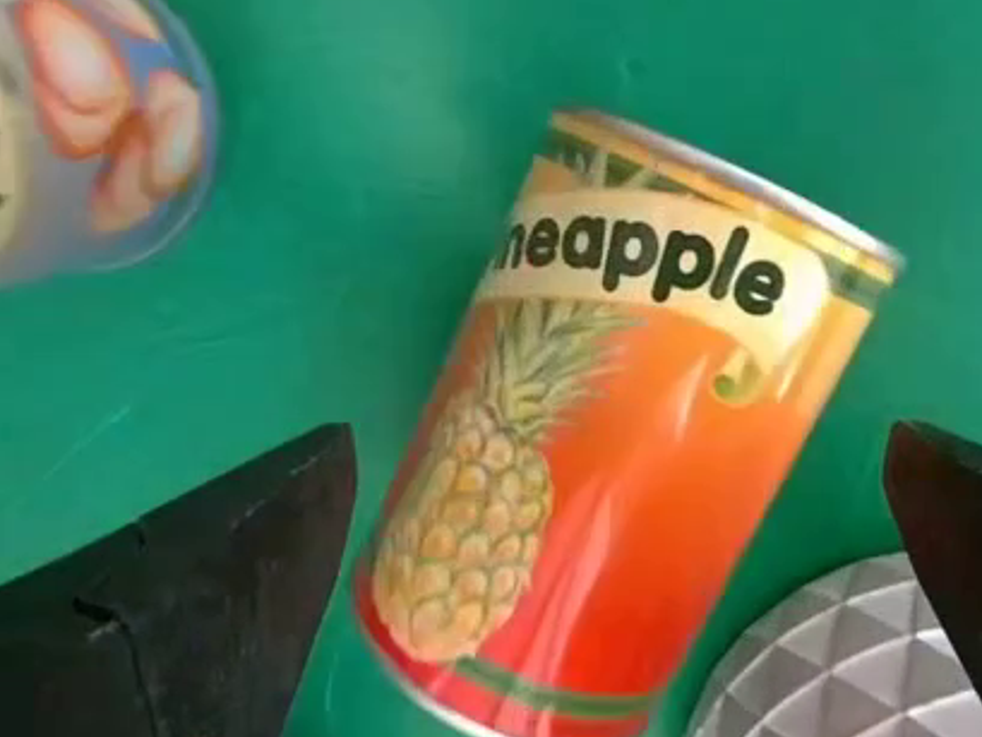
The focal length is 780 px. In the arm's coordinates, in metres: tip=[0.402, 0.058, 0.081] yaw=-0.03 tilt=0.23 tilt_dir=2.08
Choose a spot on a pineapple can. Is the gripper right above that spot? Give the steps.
Pineapple can: at (620, 481)
Where the gripper would land: (638, 462)
Offset right in the picture ~ -0.003 m
Offset up in the picture ~ -0.001 m
Picture right, in the arm's axes = (cos(yaw), sin(yaw)) = (cos(-0.03), sin(-0.03)) = (1.000, -0.030)
Picture up, in the arm's axes = (-sin(yaw), cos(yaw)) = (0.030, 1.000)
Move = offset right * picture right + offset up * picture up = -0.003 * (1.000, -0.030) + (-0.001) * (0.030, 1.000) = (-0.003, -0.001) m
Goal = tip + move = (0.402, 0.058) + (-0.003, -0.001) = (0.399, 0.057) m
Length of the move = sqrt((-0.003)**2 + (-0.001)**2) = 0.003 m
Lined up (within 0.02 m)? 0.003 < 0.02, so yes
